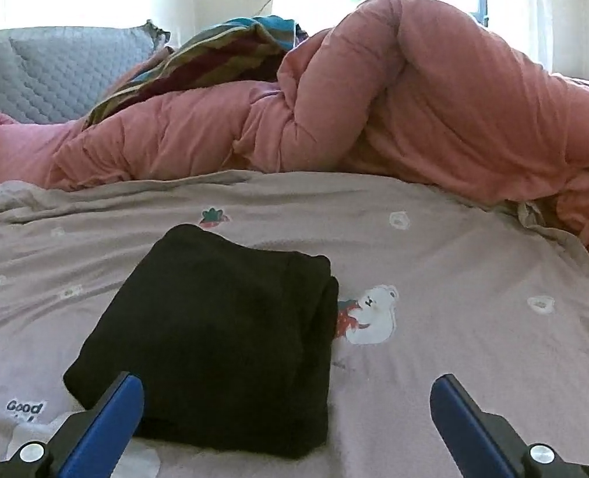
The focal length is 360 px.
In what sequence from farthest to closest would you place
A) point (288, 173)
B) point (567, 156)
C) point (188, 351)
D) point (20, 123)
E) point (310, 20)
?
point (310, 20), point (20, 123), point (288, 173), point (567, 156), point (188, 351)

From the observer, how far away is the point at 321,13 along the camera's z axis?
2.29 metres

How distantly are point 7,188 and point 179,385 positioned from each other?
76.6cm

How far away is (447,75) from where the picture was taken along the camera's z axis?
0.43 meters

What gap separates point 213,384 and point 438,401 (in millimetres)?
160

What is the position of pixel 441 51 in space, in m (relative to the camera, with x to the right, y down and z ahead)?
(0.203, -0.267, 0.420)

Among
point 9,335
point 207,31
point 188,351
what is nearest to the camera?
point 188,351

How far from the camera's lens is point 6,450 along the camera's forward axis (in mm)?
174

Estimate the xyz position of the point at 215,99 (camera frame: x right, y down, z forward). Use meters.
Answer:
(-0.148, -0.272, 0.641)

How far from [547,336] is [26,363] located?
0.53 metres

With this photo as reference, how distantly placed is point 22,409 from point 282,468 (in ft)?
0.76

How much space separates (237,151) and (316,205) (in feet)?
0.62

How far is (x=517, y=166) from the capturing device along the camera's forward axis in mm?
455

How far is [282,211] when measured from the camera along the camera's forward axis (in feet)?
1.84

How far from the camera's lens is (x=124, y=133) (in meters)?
0.62

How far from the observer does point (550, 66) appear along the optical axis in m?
2.12

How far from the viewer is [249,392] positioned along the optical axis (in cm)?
20.8

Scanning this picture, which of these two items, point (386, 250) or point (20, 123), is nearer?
point (386, 250)

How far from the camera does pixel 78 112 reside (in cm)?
109.8

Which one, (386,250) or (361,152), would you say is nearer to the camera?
(386,250)

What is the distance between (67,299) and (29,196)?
1.429ft

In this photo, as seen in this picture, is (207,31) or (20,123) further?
(20,123)

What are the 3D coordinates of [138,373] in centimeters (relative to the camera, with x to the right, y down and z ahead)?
(-10.4, 8.7, 20.9)
